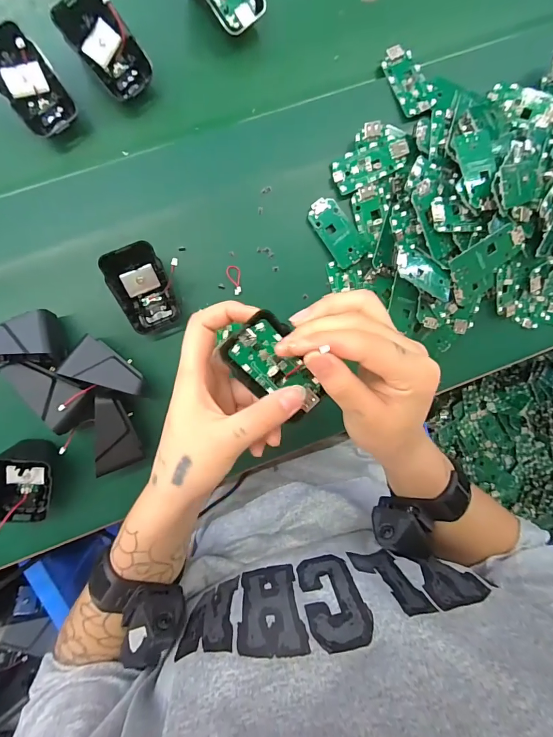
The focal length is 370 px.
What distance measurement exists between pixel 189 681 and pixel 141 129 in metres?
0.41

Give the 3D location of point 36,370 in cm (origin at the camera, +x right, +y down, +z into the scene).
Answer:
(-19.0, 0.1, 29.4)

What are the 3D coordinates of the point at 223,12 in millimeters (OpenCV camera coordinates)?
(-43, -294, 306)

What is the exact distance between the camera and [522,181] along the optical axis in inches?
12.00

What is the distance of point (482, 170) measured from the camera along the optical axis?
30.6 cm

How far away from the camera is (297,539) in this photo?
1.140ft

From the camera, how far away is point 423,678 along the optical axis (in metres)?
0.20

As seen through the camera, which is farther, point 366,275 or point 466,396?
point 466,396

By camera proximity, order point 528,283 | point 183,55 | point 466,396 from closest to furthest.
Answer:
point 183,55 < point 528,283 < point 466,396

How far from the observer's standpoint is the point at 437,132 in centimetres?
32.7

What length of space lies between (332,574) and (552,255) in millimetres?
360

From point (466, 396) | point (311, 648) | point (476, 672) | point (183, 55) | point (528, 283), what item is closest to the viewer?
point (476, 672)

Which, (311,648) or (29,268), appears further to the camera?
(29,268)

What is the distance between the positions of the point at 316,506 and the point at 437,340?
20.5 cm

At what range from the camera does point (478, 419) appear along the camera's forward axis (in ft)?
2.37

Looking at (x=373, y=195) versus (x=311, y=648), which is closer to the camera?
(x=311, y=648)

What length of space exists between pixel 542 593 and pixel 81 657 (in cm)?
35.5

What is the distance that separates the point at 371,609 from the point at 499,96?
443 millimetres

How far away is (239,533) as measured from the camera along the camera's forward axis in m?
0.38

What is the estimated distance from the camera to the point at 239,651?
232 mm

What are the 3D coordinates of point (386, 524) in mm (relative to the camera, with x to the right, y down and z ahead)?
(87, 123, 292)

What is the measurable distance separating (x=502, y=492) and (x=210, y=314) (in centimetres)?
73.2

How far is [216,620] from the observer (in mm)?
256
